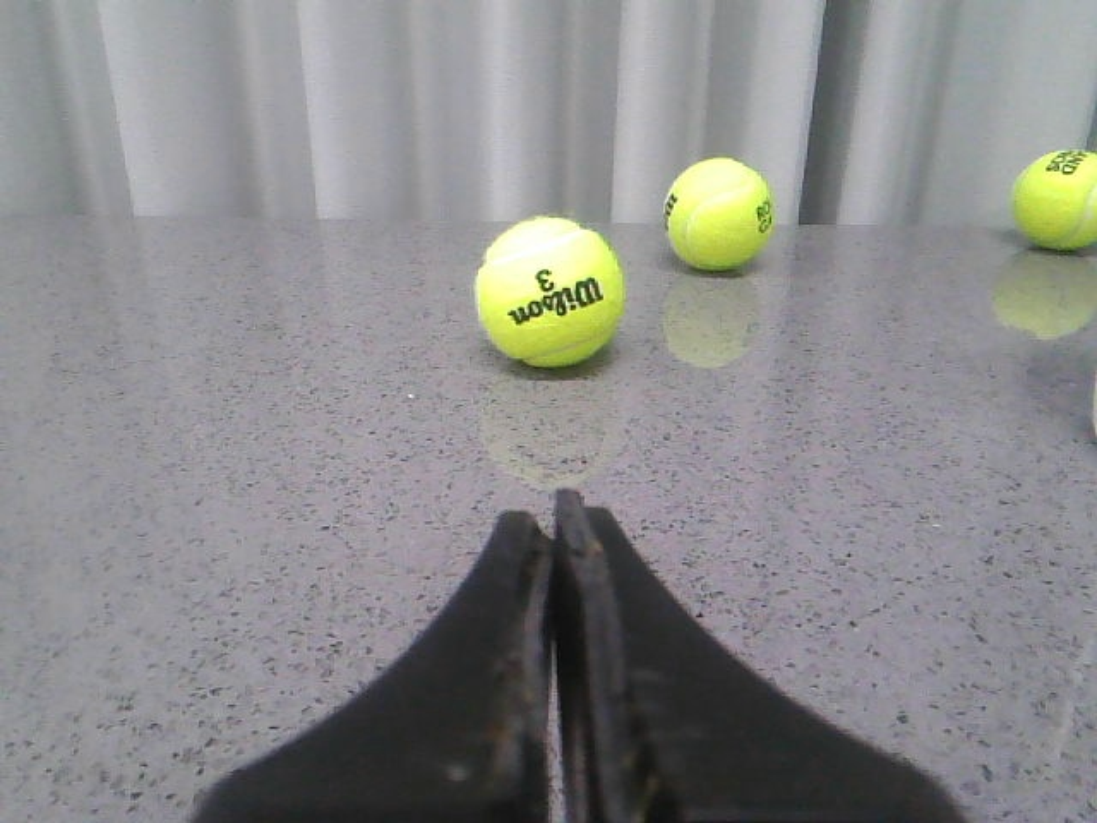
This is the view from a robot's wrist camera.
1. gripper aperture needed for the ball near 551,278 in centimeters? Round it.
About 7 cm across.
